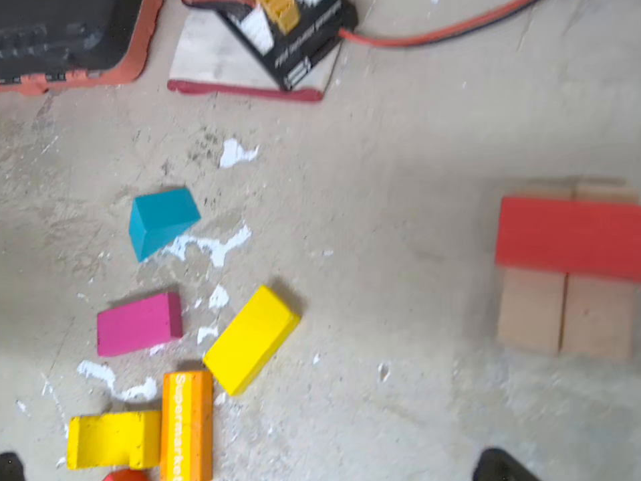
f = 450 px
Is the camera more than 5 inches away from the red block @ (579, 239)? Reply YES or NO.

YES.

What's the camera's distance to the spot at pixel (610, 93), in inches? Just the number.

10.4

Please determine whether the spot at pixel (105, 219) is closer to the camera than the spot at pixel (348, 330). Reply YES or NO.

NO.

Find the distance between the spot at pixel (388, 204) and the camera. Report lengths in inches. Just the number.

11.0

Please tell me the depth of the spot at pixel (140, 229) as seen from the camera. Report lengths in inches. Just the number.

11.7

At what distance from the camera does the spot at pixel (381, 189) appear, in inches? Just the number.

11.1

